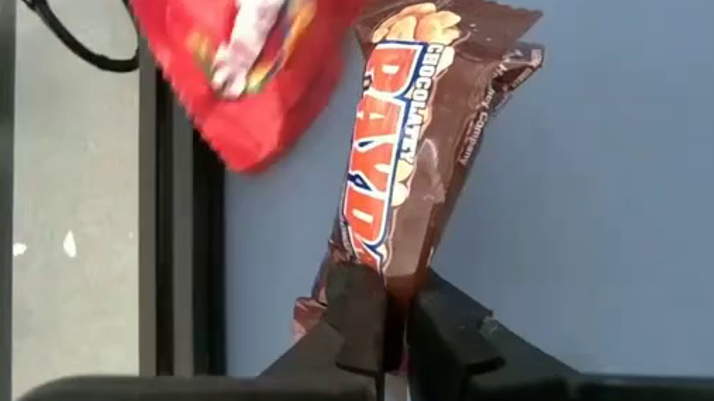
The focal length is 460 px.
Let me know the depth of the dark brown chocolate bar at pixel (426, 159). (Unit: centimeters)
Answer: ~8cm
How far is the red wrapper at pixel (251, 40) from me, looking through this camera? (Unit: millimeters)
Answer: ~122mm
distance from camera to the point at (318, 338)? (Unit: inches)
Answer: ~3in
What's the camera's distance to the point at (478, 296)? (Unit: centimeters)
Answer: ~13cm
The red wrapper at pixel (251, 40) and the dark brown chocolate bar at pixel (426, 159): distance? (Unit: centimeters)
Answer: ~7cm
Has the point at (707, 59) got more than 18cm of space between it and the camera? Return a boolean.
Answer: false
